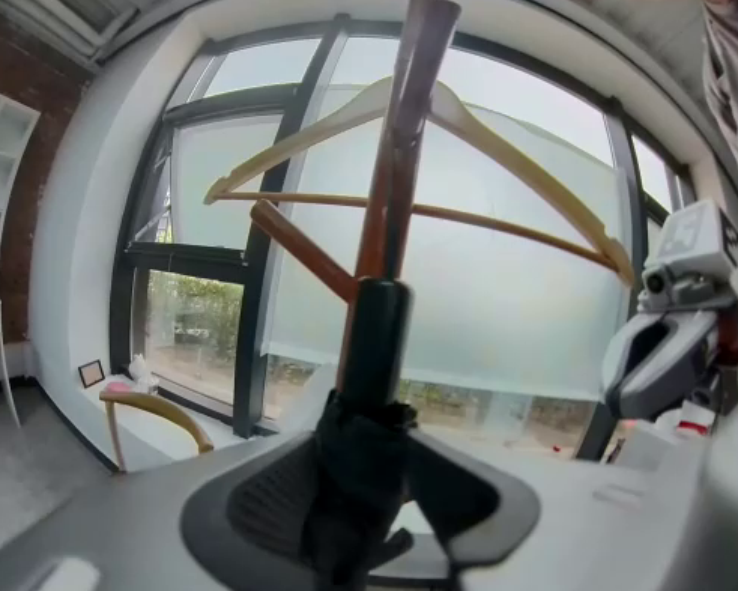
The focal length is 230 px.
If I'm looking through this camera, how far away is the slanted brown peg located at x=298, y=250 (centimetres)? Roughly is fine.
Maybe 15 cm.
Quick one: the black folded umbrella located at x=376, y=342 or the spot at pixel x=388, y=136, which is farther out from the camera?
The spot at pixel x=388, y=136.
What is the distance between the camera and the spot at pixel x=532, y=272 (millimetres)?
It's about 841 mm away.
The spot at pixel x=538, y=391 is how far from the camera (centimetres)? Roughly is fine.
Approximately 82 cm.
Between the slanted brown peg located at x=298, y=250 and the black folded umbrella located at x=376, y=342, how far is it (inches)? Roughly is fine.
4 in
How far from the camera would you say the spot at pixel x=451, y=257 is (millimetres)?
It's roughly 859 mm from the lens.
